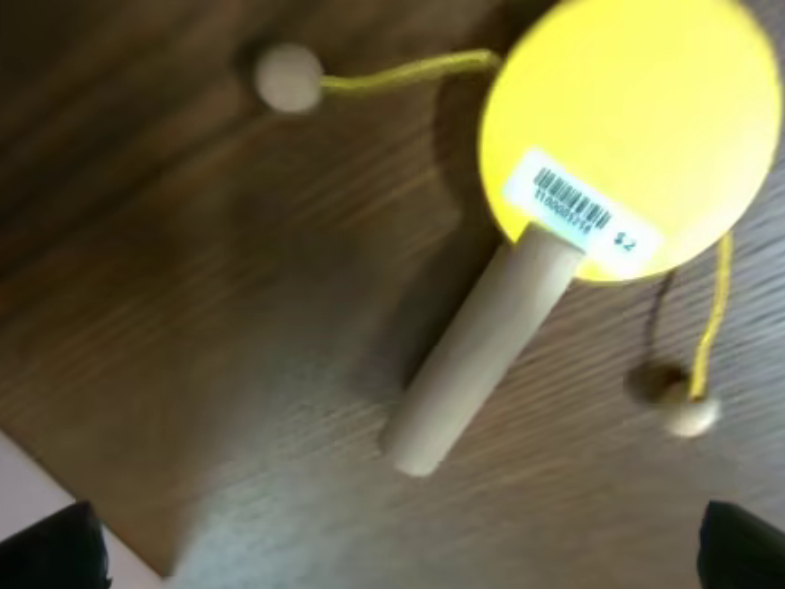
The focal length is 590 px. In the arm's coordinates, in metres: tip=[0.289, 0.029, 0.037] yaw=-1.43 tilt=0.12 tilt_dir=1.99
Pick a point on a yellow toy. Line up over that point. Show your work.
Yellow toy: at (631, 119)
Where the gripper would land: (405, 416)
Error right in the image ≈ 0.038 m
Error up in the image ≈ 0.060 m
Image right, in the arm's axes = (cos(yaw), sin(yaw)) = (cos(-1.43), sin(-1.43)) = (0.140, -0.990)
Image up, in the arm's axes = (-sin(yaw), cos(yaw)) = (0.990, 0.140)
Move = error right × image right + error up × image up = 0.038 × (0.140, -0.990) + 0.060 × (0.990, 0.140) = (0.065, -0.029) m
New position = tip + move = (0.289, 0.029) + (0.065, -0.029) = (0.354, 0.000) m
Distance to move = √(0.065² + (-0.029)²) = 0.071 m
Lined up before the move (within 0.02 m)? 0.071 ≥ 0.02, so no
